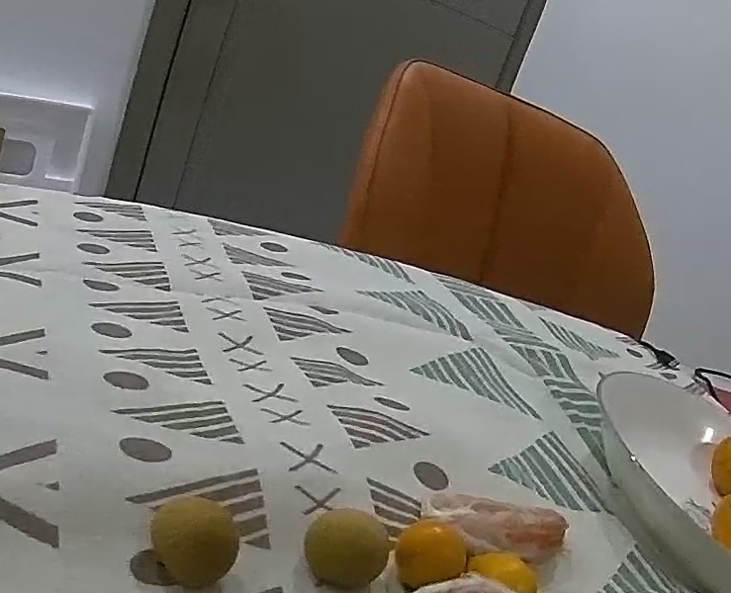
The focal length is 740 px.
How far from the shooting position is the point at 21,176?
4.982ft

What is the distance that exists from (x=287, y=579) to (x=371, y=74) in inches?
63.98

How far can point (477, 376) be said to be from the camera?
42.3cm

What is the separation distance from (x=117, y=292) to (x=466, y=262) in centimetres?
58.3

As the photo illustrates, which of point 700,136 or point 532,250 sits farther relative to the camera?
point 700,136

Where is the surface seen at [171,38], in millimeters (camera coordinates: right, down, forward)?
(-403, -591, 1537)

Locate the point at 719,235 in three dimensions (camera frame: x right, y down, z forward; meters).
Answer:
(0.633, -0.133, 1.207)

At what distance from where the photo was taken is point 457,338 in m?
0.466

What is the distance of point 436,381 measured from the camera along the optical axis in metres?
0.394

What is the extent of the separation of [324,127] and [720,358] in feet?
3.378

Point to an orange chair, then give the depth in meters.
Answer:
(503, 199), 0.899 meters

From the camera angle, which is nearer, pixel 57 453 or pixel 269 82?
pixel 57 453

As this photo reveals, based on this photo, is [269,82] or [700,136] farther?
[269,82]

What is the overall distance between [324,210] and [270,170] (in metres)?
0.172

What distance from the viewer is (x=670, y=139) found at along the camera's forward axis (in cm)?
134.6

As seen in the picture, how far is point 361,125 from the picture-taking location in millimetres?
1765

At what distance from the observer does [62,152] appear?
154.0 centimetres

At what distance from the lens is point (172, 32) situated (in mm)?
1531
